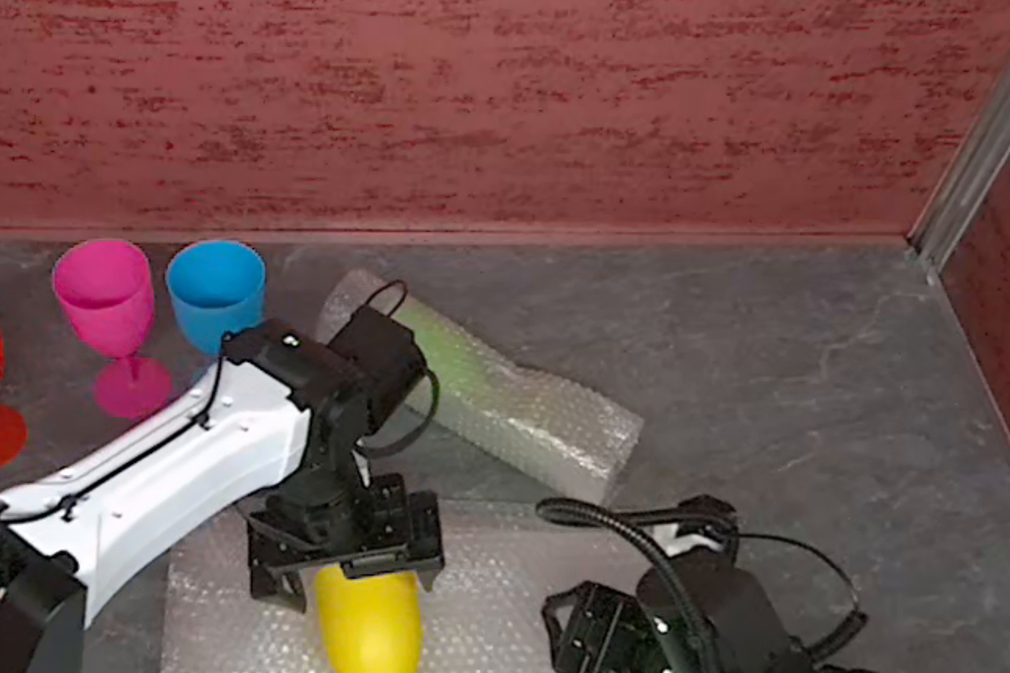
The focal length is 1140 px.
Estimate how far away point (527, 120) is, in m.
1.130
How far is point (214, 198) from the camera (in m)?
1.221
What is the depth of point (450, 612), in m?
0.933
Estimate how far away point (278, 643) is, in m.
0.906
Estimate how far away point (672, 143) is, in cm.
115.9
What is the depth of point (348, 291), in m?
1.066
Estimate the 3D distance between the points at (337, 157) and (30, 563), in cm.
74.3
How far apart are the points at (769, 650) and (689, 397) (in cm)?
50.2
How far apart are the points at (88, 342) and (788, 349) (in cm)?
68.9
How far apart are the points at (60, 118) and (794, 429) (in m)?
0.781
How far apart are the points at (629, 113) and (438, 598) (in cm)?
51.9
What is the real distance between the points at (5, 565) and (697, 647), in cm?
36.4
